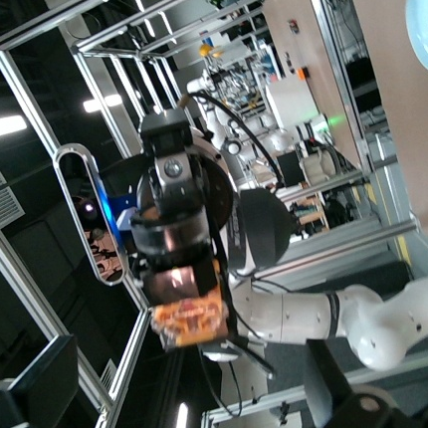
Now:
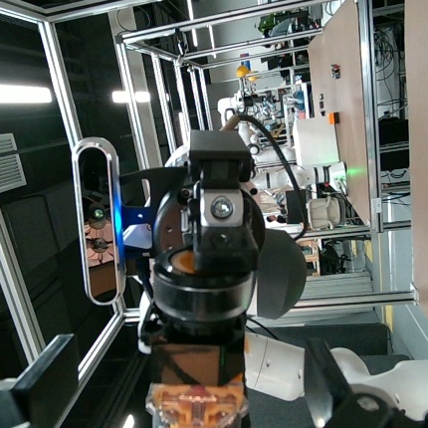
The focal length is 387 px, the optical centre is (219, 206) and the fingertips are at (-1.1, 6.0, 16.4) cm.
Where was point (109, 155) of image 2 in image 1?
[85, 156]
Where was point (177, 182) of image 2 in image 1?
[147, 165]
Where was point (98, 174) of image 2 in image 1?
[82, 178]
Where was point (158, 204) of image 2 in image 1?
[136, 187]
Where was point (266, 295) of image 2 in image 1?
[257, 246]
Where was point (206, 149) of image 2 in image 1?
[152, 127]
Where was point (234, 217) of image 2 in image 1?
[184, 172]
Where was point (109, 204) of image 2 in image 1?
[96, 198]
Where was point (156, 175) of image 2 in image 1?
[130, 164]
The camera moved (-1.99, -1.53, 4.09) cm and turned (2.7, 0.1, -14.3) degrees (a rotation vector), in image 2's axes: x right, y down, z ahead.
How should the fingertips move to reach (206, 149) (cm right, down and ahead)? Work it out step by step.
Same point in image 1: (152, 127)
Lens distortion: small
With the camera's turn undone = (152, 127) rotated by (-2.7, -0.1, 14.3) degrees = (171, 132)
Shift in x = 171 - 206 = -35 px
Pixels from centre = 171 - 219 = -48 px
Depth = (focal length * move right - pixels from centre * move ahead) / shift = (387 * (-1.99) - (-48) * 4.09) / (-35) = (-770.13 - (-196.32)) / (-35) = -573.81 / (-35) = 16.4 cm
Right of the camera = (x - centre x) * depth / focal length = (206 - 219) * 16.4 / 387 = -0.6 cm
Down from the camera = (y - centre y) * depth / focal length = (149 - 206) * 16.4 / 387 = -2.4 cm
Offset = (right, down, depth) - fingertips = (-0.6, -2.4, 16.4) - (-1.1, 6.0, 16.4) = (0.5, -8.4, 0.0) cm
If I closed now, would that point be between the fingertips? no
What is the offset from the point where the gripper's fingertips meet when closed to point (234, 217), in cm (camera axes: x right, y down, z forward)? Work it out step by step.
Same point in image 1: (184, 172)
Lens distortion: small
With the camera's turn undone = (184, 172) rotated by (-2.7, -0.1, 14.3) degrees = (191, 182)
Shift in x = 191 - 234 = -43 px
Pixels from centre = 191 - 219 = -28 px
Depth = (focal length * move right - pixels from centre * move ahead) / shift = (387 * (-1.99) - (-28) * 4.09) / (-43) = (-770.13 - (-114.52)) / (-43) = -655.61 / (-43) = 15.2 cm
Right of the camera = (x - centre x) * depth / focal length = (234 - 219) * 15.2 / 387 = 0.6 cm
Down from the camera = (y - centre y) * depth / focal length = (217 - 206) * 15.2 / 387 = 0.4 cm
Offset = (right, down, depth) - fingertips = (0.6, 0.4, 15.2) - (-1.1, 6.0, 16.4) = (1.7, -5.6, -1.2) cm
If I closed now, would that point be between the fingertips? no
